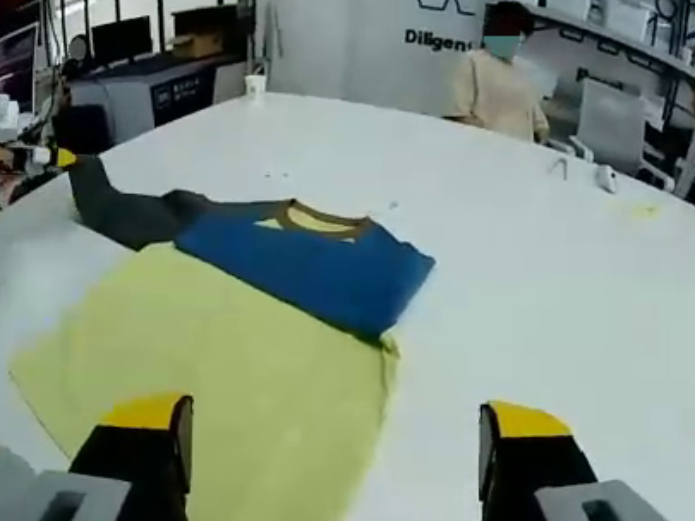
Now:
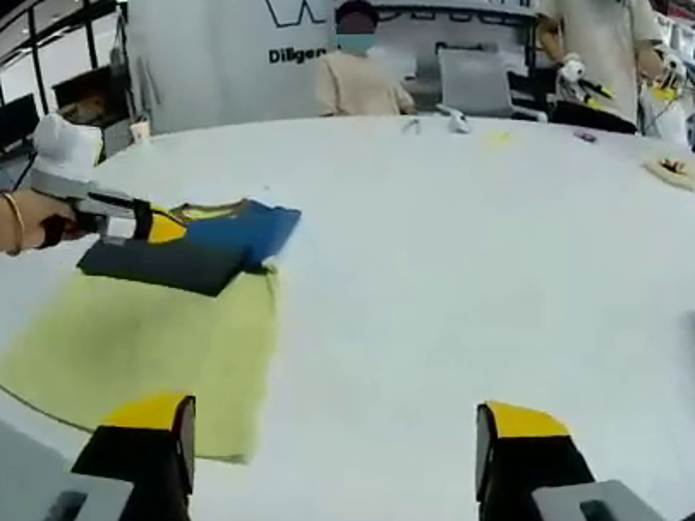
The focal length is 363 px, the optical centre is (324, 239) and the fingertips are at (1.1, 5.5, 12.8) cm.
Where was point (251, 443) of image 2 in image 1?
out of view
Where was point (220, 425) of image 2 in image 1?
out of view
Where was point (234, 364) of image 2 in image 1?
[315, 472]
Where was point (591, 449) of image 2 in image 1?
out of view
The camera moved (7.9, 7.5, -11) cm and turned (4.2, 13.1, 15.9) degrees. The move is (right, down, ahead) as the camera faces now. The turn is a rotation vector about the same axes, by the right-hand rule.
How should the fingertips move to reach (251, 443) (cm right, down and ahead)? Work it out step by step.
Match in image 1: out of view, so can't triangulate
Estimated depth ~ 25.4 cm
Right of the camera ~ -5.8 cm
Down from the camera ~ 16.4 cm
From the fingertips = (right, down, depth) - fingertips = (-5.8, 16.4, 25.4) - (1.1, 5.5, 12.8) = (-6.9, 10.9, 12.6) cm
Would closing now pinch that exact spot? no
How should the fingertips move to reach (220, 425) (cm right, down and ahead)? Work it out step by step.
Match in image 1: out of view, so can't triangulate
Estimated depth ~ 26.7 cm
Right of the camera ~ -8.7 cm
Down from the camera ~ 15.7 cm
From the fingertips = (right, down, depth) - fingertips = (-8.7, 15.7, 26.7) - (1.1, 5.5, 12.8) = (-9.8, 10.2, 13.9) cm
Would closing now pinch that exact spot? no
